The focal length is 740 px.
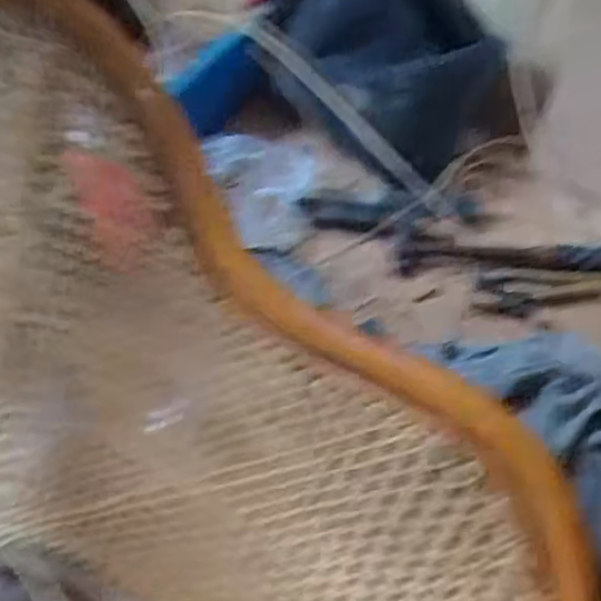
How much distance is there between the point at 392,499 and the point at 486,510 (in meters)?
0.056

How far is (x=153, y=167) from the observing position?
20.34 inches

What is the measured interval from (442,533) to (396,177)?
14.74 inches

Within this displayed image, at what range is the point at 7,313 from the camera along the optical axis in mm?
479

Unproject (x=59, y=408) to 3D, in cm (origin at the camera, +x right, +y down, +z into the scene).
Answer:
(-16.9, 7.5, 51.3)

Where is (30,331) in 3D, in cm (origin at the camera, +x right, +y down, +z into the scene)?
(-18.3, 2.1, 49.4)

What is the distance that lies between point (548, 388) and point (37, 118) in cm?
36.4

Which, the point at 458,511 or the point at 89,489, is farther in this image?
the point at 89,489

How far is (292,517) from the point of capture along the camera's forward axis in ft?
1.586

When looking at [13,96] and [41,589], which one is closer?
[13,96]

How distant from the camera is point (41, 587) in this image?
1.762ft

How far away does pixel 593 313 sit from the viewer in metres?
0.653

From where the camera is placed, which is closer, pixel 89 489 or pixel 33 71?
pixel 33 71

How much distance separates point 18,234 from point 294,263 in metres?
0.268

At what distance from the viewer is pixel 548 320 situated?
65.4 cm

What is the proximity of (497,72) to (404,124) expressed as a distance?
0.331ft

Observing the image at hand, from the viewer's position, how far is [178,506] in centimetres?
51.8

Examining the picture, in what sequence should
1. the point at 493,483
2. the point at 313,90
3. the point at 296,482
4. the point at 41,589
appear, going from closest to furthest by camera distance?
the point at 493,483 < the point at 296,482 < the point at 41,589 < the point at 313,90

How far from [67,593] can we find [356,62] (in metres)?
0.530

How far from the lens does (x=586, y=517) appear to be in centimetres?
43.0

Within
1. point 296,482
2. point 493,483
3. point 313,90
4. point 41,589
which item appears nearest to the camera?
point 493,483

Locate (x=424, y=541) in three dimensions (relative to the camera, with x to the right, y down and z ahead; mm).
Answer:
(73, 143, 449)

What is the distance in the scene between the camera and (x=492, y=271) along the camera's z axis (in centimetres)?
67.9
